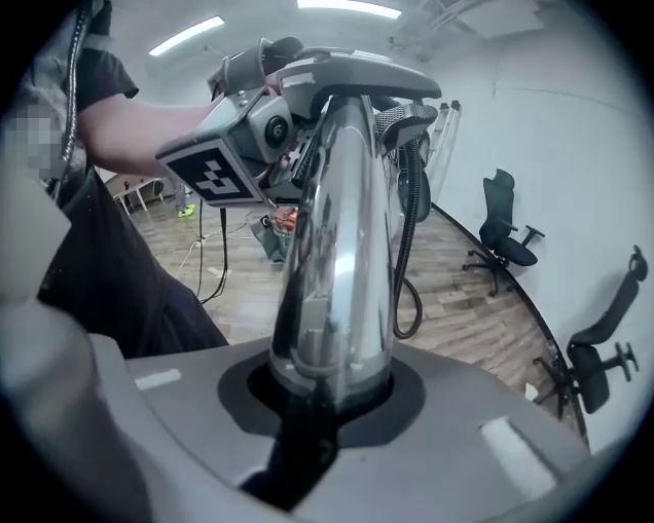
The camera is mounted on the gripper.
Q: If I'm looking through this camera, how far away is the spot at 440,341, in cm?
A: Roughly 85 cm.
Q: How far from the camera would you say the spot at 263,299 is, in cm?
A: Roughly 110 cm from the viewpoint.
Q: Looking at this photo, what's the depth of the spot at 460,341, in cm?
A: 83 cm or so.
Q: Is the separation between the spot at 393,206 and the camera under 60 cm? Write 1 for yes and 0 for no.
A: 0
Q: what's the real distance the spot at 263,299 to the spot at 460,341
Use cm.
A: Straight line: 145 cm.
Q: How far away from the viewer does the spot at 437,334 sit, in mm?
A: About 891 mm.
